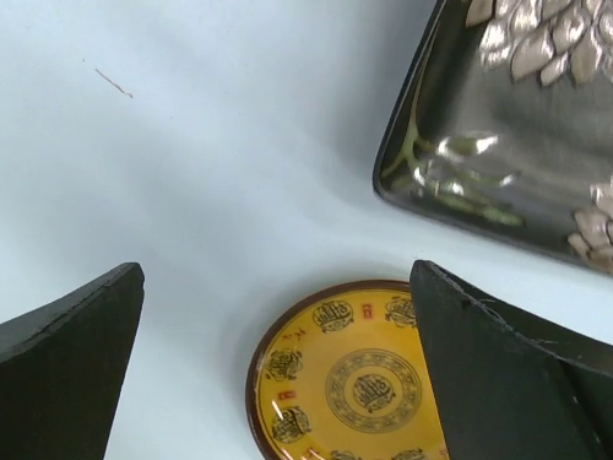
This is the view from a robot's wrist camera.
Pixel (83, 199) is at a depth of 0.274 m.
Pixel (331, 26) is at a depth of 0.240 m.
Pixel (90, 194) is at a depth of 0.273 m.
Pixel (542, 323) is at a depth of 0.098 m.
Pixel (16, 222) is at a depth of 0.281 m.
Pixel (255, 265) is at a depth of 0.274 m.
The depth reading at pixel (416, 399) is 0.281 m.
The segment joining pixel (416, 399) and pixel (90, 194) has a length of 0.224 m.
